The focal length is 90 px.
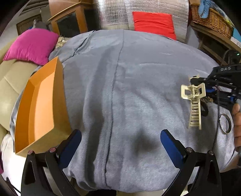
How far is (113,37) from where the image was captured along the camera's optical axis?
0.482 m

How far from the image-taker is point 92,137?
162mm

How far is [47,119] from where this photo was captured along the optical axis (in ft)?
0.648

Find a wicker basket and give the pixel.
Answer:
(210, 19)

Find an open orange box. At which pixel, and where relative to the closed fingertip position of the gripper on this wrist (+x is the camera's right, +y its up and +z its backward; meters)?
(40, 105), offset (-0.279, 0.028, -0.104)

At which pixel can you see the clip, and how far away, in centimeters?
[194, 102], 15.0 centimeters

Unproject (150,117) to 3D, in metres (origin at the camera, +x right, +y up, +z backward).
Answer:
(0.060, -0.027, -0.177)

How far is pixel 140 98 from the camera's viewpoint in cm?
20.6

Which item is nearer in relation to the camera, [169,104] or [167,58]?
[169,104]

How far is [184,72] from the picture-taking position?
0.251 metres

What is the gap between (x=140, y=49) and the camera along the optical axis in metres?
0.389

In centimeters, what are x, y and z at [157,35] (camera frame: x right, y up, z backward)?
(29.7, 54.4, -54.8)

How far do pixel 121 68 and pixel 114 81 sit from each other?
0.245 feet

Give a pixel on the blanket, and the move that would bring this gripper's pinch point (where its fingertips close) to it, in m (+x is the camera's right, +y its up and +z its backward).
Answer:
(120,75), offset (0.001, 0.121, -0.142)

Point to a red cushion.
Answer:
[153,22]

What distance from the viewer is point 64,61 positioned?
16.74 inches

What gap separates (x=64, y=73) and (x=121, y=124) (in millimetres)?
317

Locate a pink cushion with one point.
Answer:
[30,44]

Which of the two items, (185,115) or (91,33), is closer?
(185,115)

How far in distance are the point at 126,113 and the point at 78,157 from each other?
129mm

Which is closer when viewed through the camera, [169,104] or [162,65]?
[169,104]

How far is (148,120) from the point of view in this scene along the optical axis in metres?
0.174

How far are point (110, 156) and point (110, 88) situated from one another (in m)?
0.157
